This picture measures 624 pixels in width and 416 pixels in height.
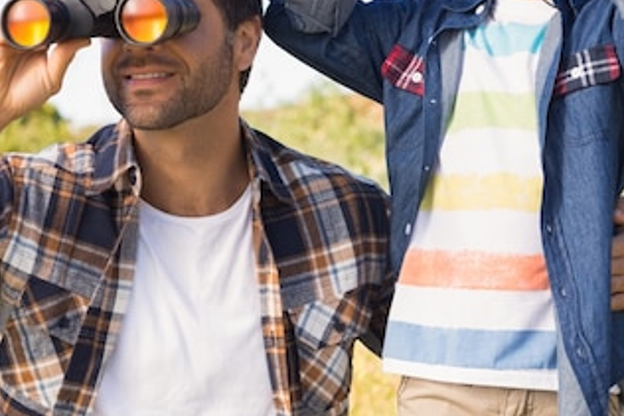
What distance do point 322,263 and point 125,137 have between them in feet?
1.68

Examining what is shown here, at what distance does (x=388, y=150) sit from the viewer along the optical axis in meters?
3.04

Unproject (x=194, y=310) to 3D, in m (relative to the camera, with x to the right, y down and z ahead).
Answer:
(-0.25, 0.22, 3.06)

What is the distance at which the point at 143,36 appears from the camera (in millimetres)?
2743

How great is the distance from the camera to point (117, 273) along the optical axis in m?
3.02

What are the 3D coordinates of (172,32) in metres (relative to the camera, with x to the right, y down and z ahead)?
(-0.27, -0.34, 2.76)

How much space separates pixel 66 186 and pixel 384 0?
2.60ft

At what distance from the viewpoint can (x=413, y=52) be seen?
118 inches

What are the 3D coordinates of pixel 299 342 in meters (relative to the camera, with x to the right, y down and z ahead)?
(-0.03, 0.29, 3.11)

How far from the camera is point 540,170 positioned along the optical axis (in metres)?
2.85

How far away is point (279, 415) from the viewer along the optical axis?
308 cm

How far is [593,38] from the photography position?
113 inches

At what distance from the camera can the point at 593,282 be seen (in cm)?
277

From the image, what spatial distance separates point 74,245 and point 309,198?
0.54m

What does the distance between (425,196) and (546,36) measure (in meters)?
0.40

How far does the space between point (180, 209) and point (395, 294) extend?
526mm

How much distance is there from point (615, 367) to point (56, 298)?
1.14m

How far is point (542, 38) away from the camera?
292cm
